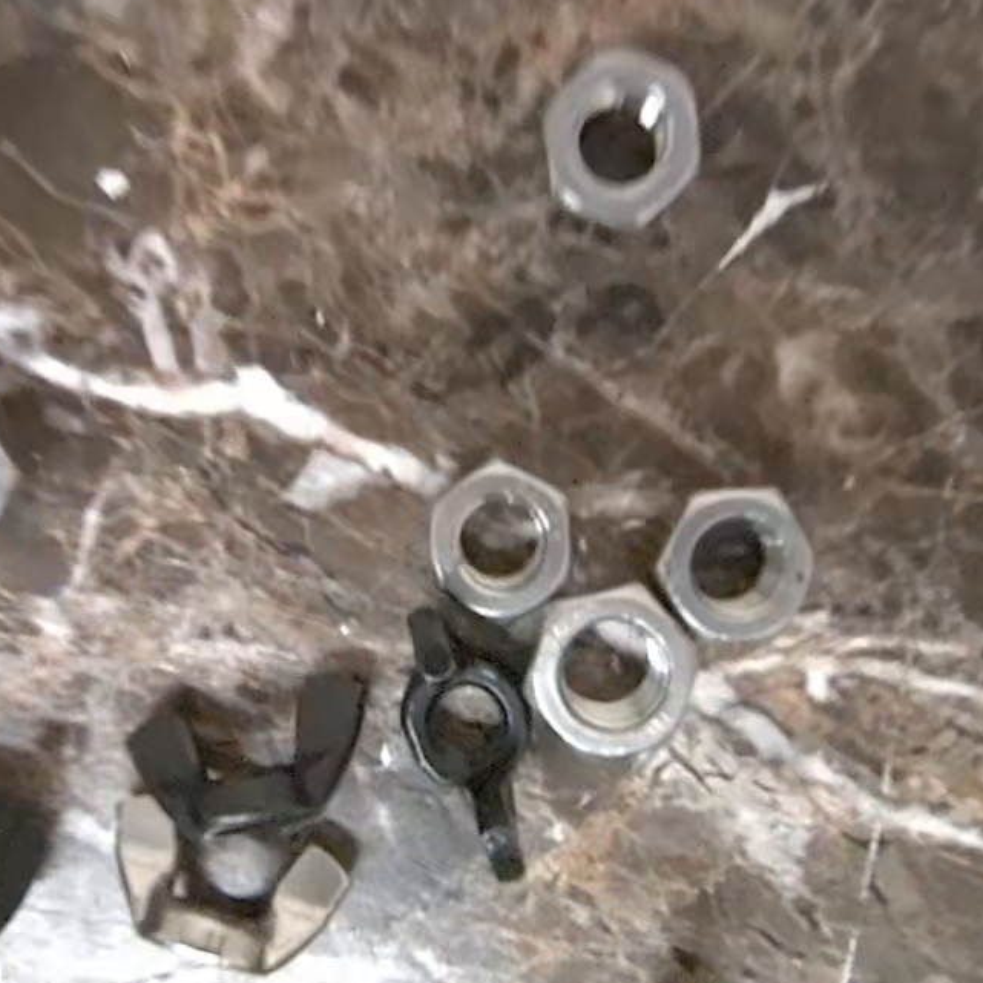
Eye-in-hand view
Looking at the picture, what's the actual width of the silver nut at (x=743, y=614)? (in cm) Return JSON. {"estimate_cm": 2.2}
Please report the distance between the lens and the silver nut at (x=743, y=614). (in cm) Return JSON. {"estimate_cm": 15.3}
